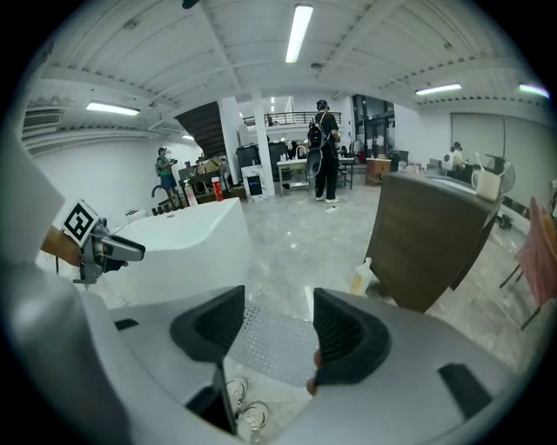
[INFO] pixel 258,145 depth (from camera) (m): 2.8
[INFO] estimated depth of pixel 164,172 (m): 2.9
[INFO] straight-line distance pixel 343,159 to pixel 211,112 (m): 3.9
[INFO] more distant: pixel 321,231 or pixel 211,112: pixel 211,112
